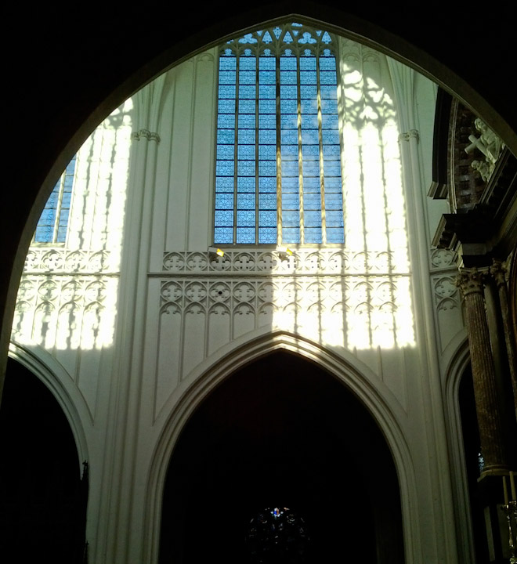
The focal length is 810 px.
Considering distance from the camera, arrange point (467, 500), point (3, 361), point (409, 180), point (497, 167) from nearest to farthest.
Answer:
point (3, 361)
point (497, 167)
point (467, 500)
point (409, 180)

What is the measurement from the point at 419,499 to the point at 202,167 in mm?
6436

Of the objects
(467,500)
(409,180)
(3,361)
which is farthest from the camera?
(409,180)

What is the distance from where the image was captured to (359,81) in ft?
47.6

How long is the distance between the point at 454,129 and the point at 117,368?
5949mm

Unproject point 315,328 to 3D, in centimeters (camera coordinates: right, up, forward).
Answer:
(88, -72, 1248)

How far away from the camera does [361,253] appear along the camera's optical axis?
12984mm

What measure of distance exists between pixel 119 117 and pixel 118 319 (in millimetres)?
3929

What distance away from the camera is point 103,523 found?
1115 cm

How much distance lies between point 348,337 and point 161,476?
3491 millimetres

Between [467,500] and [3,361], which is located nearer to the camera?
[3,361]

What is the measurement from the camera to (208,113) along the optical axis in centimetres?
1432

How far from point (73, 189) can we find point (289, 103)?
165 inches

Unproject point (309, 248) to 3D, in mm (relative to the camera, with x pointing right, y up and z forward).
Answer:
(838, 544, 13164)

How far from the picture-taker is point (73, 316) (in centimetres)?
1255

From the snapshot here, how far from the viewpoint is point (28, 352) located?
12312 mm

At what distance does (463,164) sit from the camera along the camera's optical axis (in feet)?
36.1

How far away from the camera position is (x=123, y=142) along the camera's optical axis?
14023mm

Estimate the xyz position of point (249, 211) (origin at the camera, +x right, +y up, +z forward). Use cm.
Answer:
(-15, 121, 1380)

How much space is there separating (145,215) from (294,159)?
2.92 m

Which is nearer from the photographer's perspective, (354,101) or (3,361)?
(3,361)

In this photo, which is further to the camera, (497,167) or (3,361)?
(497,167)

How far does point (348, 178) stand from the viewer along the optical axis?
13.7 m
